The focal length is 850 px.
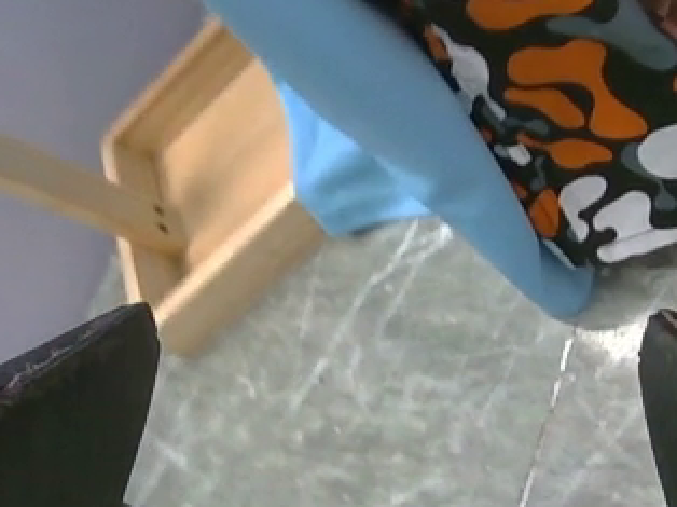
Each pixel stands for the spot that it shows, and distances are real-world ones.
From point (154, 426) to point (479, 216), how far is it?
0.394 metres

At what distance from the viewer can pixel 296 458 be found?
584mm

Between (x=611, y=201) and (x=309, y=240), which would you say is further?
(x=309, y=240)

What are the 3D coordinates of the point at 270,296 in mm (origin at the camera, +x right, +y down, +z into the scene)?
(-50, 32, 654)

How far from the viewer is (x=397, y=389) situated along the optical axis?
0.542 m

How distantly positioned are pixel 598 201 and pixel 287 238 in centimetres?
26.4

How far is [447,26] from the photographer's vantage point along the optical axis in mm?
337

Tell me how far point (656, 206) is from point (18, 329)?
61.5 centimetres

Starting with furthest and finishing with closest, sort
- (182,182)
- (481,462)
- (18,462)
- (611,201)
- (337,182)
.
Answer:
(182,182), (337,182), (481,462), (611,201), (18,462)

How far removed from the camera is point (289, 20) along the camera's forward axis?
0.330m

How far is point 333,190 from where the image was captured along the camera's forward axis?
0.577 meters

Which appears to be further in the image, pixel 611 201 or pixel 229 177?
pixel 229 177

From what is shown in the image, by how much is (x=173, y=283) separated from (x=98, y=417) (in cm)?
59.4

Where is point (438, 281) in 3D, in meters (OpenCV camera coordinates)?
(0.065, 0.018, 0.545)

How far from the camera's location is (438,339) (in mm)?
531

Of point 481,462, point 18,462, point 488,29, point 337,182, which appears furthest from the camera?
point 337,182

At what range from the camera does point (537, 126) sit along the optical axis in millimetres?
384

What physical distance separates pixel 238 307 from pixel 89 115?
29.3 cm

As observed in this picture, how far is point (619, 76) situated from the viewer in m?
0.350

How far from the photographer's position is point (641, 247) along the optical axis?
16.69 inches

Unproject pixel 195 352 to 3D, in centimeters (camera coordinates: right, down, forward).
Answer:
(-11.2, 7.8, 69.0)

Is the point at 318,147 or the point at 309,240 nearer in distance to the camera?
the point at 318,147
